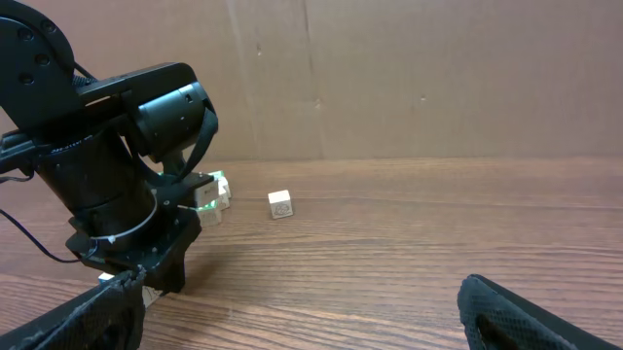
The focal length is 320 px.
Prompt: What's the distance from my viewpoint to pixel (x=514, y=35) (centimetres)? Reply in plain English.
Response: From where the picture was taken, pixel (x=514, y=35) is about 47.9 centimeters away.

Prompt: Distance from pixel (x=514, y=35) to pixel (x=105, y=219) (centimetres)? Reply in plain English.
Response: A straight line from pixel (x=105, y=219) to pixel (x=514, y=35) would be 58.3 centimeters long.

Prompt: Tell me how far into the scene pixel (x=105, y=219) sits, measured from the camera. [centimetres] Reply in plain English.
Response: From the lens, pixel (x=105, y=219) is about 23.9 centimeters away.

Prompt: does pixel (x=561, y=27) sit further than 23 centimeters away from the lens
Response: yes

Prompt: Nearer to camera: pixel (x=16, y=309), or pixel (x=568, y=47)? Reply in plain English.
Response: Pixel (x=16, y=309) and pixel (x=568, y=47) differ in depth, and the closer of them is pixel (x=16, y=309).

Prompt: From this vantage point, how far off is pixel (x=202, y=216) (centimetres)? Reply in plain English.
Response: The camera sees pixel (x=202, y=216) at a depth of 47.7 centimeters.

